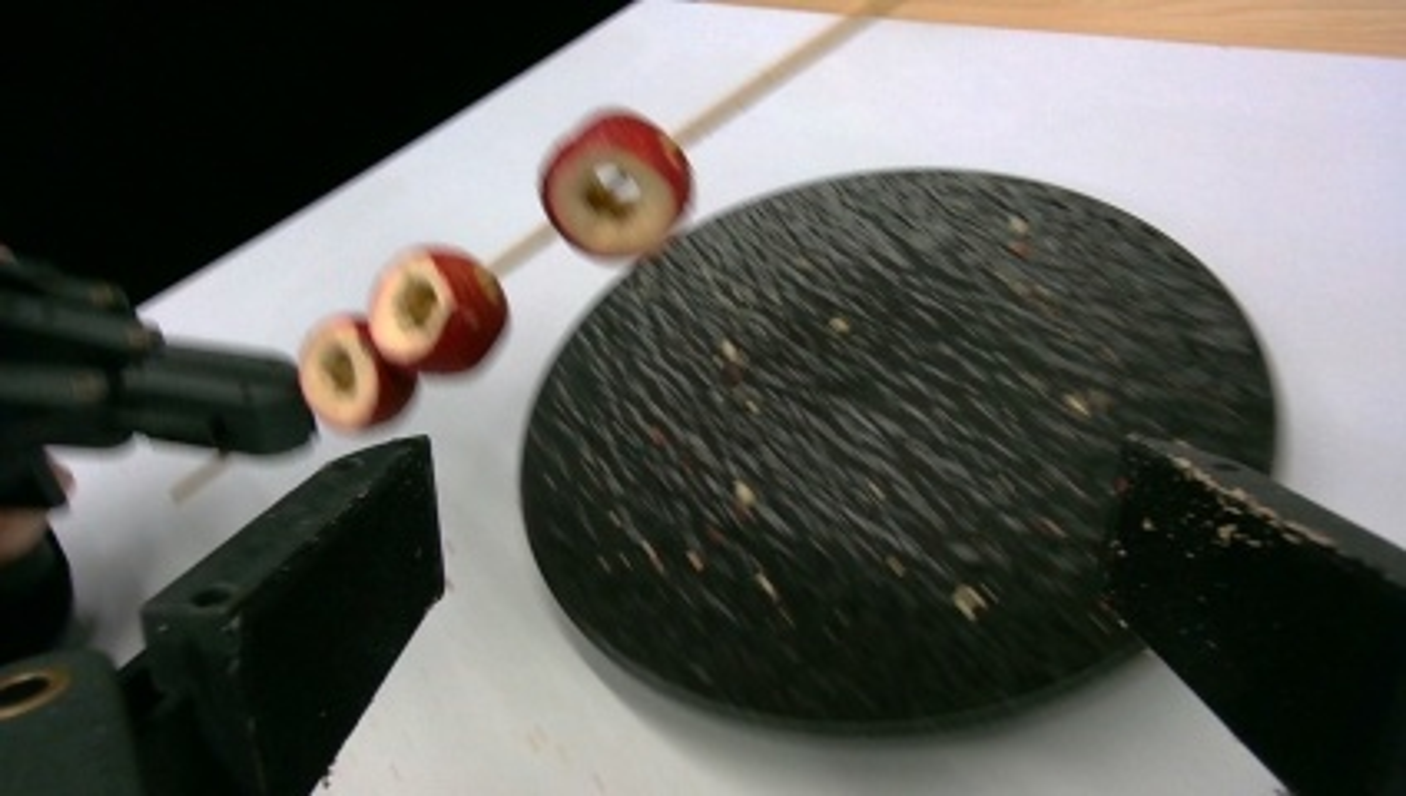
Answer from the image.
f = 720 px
Input: so where's the red hollowed fruit slice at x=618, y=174 relative to the camera? x, y, z please, in m, axes x right, y up, z forward.
Output: [-0.017, 0.044, 0.143]
